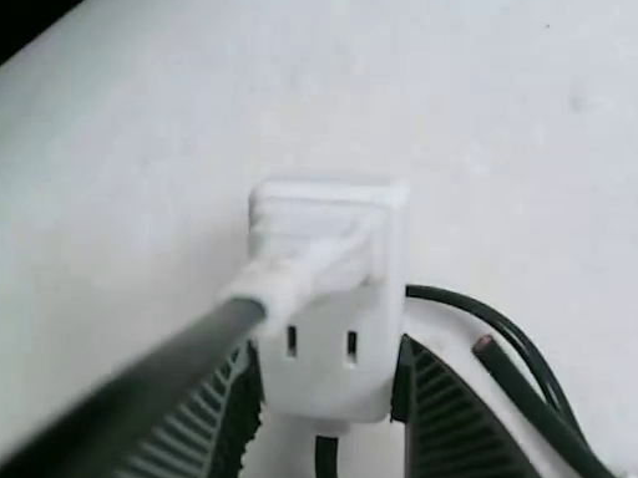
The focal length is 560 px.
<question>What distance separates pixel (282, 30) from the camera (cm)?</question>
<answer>19 cm</answer>
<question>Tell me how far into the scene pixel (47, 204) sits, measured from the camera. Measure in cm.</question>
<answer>21 cm</answer>
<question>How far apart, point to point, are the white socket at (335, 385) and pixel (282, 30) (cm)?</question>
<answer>13 cm</answer>
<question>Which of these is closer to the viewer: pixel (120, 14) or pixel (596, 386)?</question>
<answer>Pixel (596, 386)</answer>
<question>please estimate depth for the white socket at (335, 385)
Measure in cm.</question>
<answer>11 cm</answer>
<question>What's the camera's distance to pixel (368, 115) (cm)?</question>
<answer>18 cm</answer>
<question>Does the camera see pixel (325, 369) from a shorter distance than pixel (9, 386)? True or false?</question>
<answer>True</answer>
